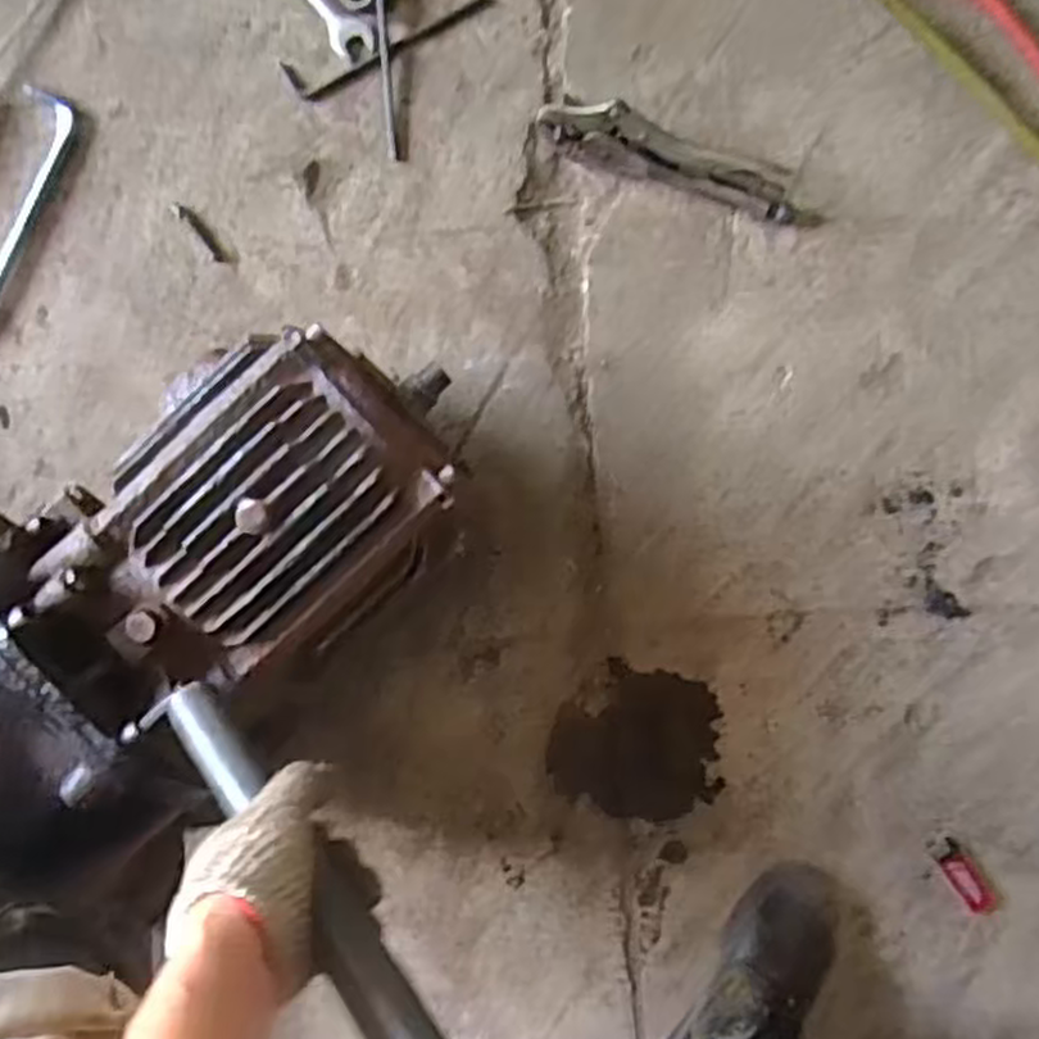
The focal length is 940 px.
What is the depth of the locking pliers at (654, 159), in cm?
77.0
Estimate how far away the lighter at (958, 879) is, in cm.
86.7
